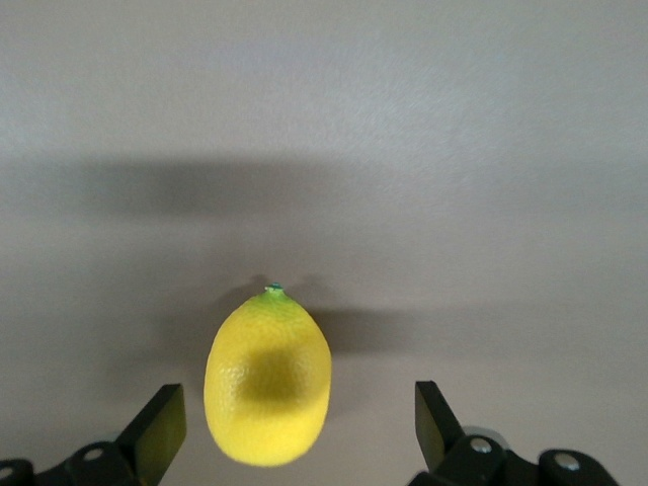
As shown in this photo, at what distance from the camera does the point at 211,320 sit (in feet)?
0.683

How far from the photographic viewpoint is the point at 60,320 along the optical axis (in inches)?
8.03

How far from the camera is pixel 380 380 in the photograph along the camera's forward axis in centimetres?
22.0

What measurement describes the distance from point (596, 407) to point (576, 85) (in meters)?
0.184

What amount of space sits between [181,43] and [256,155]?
6.2 cm

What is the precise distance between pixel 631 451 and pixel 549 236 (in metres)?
0.149

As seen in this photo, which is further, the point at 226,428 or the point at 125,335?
the point at 125,335

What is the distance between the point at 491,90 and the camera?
0.635 ft

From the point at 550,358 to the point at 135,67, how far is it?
26.8 cm

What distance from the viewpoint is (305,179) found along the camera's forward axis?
0.646 feet

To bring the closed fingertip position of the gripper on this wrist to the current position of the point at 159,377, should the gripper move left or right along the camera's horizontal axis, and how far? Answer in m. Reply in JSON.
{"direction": "left", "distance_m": 0.080}

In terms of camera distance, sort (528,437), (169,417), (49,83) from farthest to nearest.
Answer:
1. (528,437)
2. (49,83)
3. (169,417)

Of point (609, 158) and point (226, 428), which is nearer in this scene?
point (226, 428)

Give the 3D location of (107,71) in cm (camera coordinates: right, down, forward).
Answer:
(-10.3, -8.2, 18.3)

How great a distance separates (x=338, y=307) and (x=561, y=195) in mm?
132

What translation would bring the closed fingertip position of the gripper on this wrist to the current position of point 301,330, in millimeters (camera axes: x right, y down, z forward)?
(0, -23, 5)

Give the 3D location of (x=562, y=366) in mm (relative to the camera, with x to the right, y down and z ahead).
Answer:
(136, 70, 224)

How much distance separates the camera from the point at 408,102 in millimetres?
192

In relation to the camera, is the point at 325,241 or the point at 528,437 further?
the point at 528,437

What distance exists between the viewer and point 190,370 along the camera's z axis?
213 mm

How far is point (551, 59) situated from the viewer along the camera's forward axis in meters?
0.192

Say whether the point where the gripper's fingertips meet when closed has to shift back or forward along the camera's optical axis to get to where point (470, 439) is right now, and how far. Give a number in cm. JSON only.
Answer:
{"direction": "back", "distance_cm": 5.7}

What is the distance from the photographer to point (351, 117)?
0.193m

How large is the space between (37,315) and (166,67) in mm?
144

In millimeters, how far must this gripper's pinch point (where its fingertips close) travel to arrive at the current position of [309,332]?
23

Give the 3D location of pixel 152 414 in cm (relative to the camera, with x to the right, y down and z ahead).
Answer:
(-5.6, 5.4, 12.4)

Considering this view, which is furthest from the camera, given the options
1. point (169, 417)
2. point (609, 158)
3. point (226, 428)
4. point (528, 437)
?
point (528, 437)
